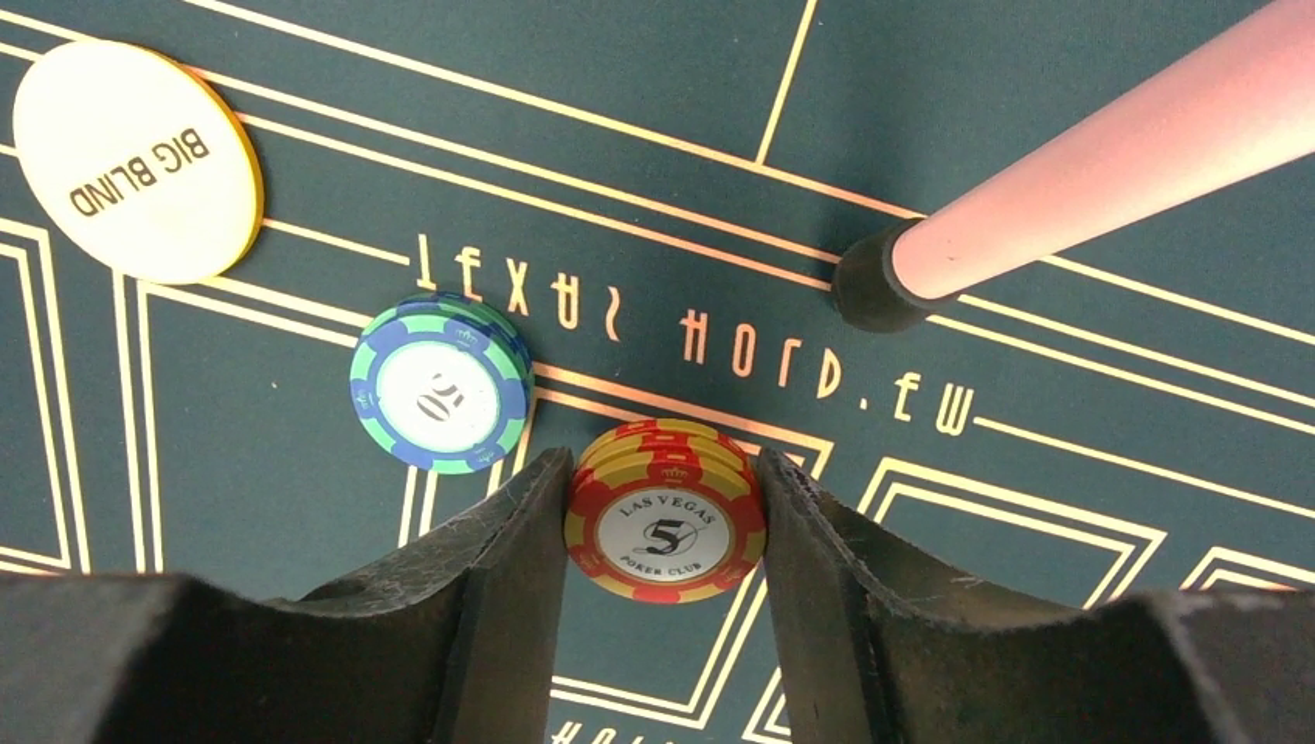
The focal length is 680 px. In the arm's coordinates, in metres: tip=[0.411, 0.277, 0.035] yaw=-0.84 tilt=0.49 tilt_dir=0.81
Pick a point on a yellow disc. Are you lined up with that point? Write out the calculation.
Yellow disc: at (129, 138)
Going straight down, the gripper lands at: (661, 500)
Offset right in the image ≈ -0.107 m
Offset up in the image ≈ 0.076 m
Image right, in the arm's axes = (cos(yaw), sin(yaw)) = (cos(-0.84), sin(-0.84)) = (0.667, -0.745)
Image up, in the arm's axes = (-sin(yaw), cos(yaw)) = (0.745, 0.667)
Move = offset right * image right + offset up * image up = -0.107 * (0.667, -0.745) + 0.076 * (0.745, 0.667) = (-0.015, 0.130) m
New position = tip + move = (0.411, 0.277) + (-0.015, 0.130) = (0.396, 0.407) m
Distance to move = sqrt((-0.015)^2 + 0.130^2) = 0.131 m
Lined up (within 0.02 m)? 0.131 >= 0.02, so no
